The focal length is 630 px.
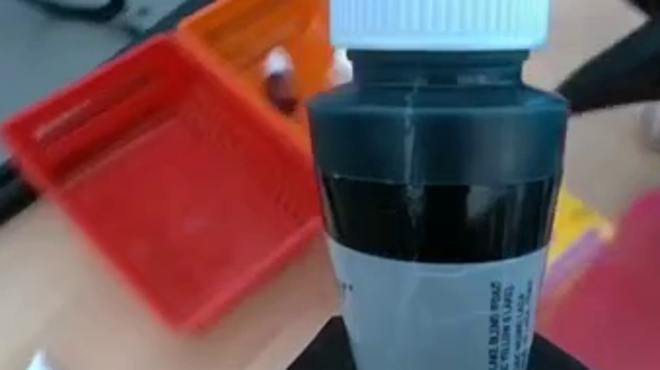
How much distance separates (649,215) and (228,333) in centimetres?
24.6

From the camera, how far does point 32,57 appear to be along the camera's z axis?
1481mm

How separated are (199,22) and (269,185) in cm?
10.6

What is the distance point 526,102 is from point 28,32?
165.4 centimetres

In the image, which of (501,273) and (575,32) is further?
(575,32)

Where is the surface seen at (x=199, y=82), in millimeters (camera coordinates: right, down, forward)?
(-75, -59, 376)

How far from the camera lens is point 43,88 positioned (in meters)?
1.443

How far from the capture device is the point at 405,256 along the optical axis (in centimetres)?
7.0

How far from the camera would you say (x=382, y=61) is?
7.1 cm

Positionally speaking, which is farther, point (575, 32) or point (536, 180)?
point (575, 32)

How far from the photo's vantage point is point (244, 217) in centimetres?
37.9

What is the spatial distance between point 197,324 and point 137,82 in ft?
0.528

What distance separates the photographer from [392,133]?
2.64 inches

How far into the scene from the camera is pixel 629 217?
344 millimetres

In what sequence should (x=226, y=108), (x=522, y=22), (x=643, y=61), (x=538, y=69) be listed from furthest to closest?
(x=538, y=69) → (x=226, y=108) → (x=643, y=61) → (x=522, y=22)

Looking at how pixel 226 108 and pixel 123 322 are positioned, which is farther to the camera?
pixel 226 108

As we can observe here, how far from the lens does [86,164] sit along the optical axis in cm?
38.3

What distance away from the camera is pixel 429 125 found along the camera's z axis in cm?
6.6

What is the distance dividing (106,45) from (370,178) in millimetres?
1569

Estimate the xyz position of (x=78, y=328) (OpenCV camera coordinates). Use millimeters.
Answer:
(-132, 76, 336)

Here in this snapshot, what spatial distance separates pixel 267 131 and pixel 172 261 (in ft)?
0.301

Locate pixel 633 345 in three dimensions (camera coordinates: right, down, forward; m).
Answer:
(0.180, 0.095, 0.357)

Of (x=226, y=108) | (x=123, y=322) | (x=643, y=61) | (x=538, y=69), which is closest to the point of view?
(x=643, y=61)
